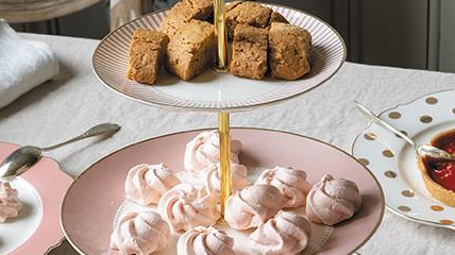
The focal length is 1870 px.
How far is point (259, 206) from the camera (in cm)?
119.8
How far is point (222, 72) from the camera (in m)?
1.193
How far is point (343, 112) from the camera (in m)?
1.640
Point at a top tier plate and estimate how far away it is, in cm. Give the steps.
Location: (216, 80)
Edges: (98, 75), (343, 63)
Size in pixels = √((343 - 98)² + (75 - 63)²) = 245 px
Actual size ≈ 15.4 cm
Distance from the camera = focal length · actual size / size in pixels = 1870 · 15.4 / 245 = 117.5 cm
